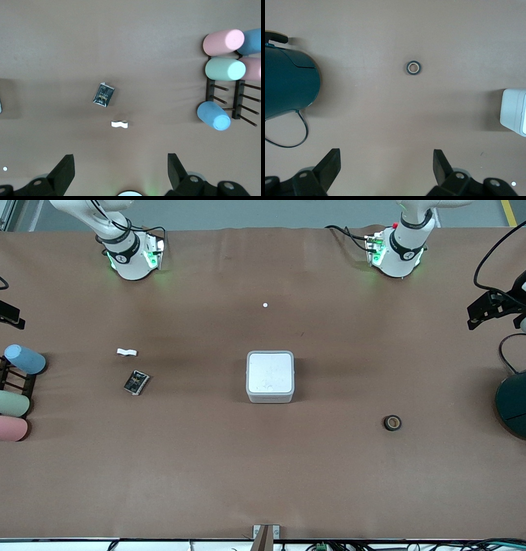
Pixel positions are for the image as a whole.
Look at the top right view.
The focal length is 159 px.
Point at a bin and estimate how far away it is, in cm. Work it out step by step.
Pixel: (514, 112)
Endpoints: (512, 89), (512, 130)
Apparent size = 130 - 89 = 41 px
True size ≈ 14.1 cm
Distance from the camera = focal length · true size / apparent size = 159 · 14.1 / 41 = 54.7 cm
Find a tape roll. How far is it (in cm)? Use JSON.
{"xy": [413, 68], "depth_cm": 59.2}
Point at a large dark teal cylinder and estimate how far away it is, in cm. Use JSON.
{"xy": [287, 81], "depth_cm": 44.4}
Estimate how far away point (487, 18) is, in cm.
55.6
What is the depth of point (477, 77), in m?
0.586
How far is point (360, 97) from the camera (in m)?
0.619
